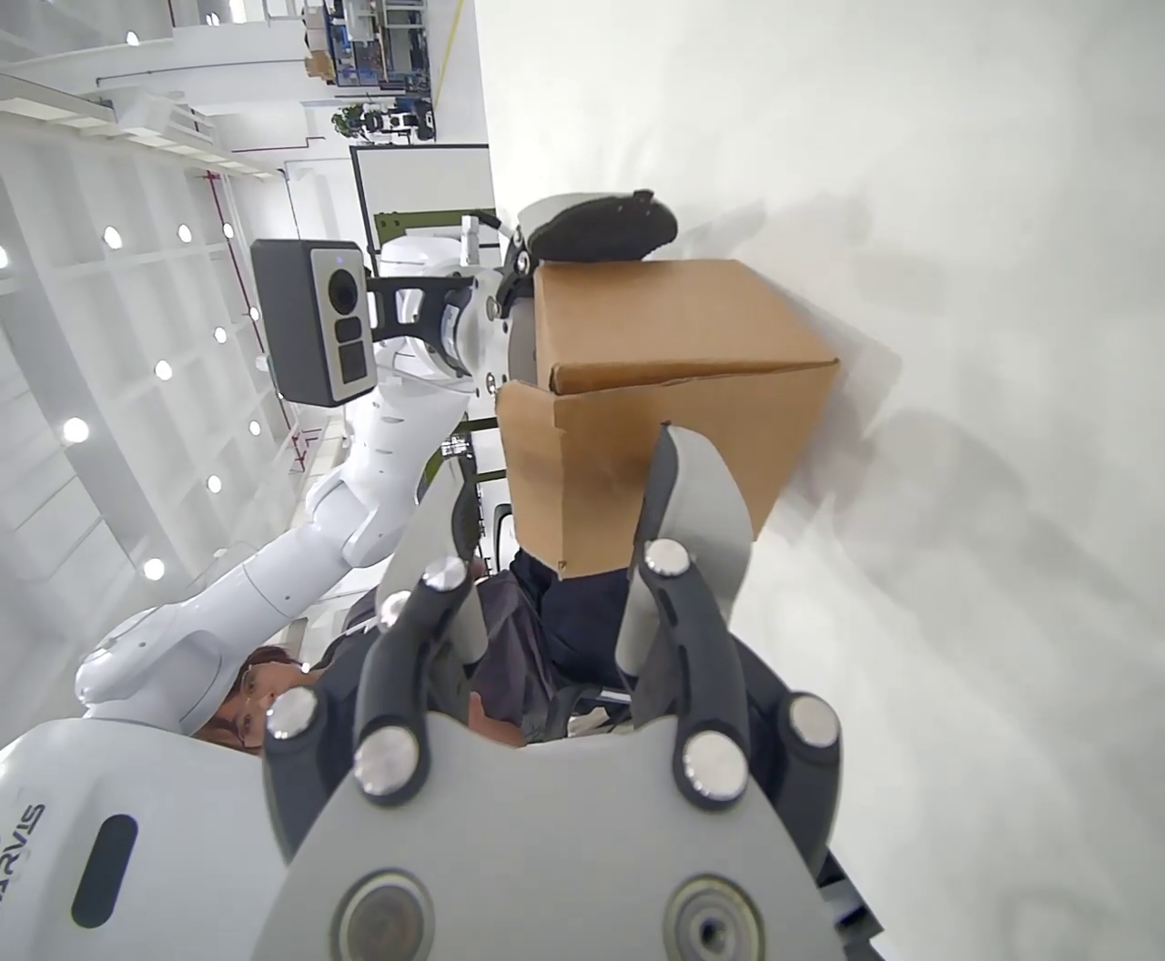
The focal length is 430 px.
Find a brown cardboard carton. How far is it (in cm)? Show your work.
Pixel: (697, 345)
Opposite edges: (499, 422), (819, 413)
Span in pixels = √((819 - 499)² + (422 - 413)²) = 320 px
Real span ≈ 9.9 cm
Distance from the camera = focal length · real span / span in pixels = 430 · 9.9 / 320 = 13.3 cm
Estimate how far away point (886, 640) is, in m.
0.14
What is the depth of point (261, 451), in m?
6.28
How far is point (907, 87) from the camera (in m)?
0.10
